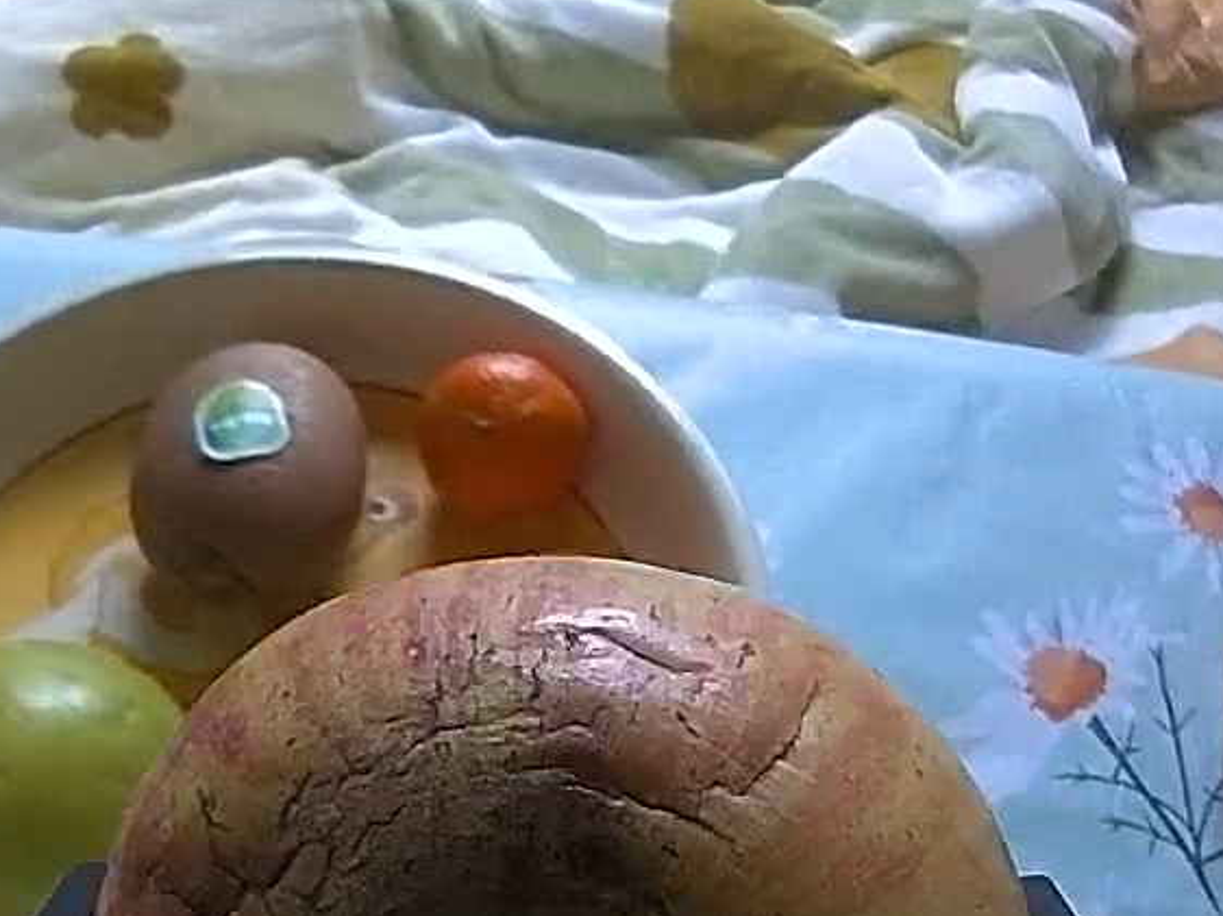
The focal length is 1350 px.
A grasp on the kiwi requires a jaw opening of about 4.7 cm.
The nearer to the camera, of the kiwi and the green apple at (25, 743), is the green apple.
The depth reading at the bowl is 30.5 cm.
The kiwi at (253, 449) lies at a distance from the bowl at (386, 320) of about 6.1 cm.
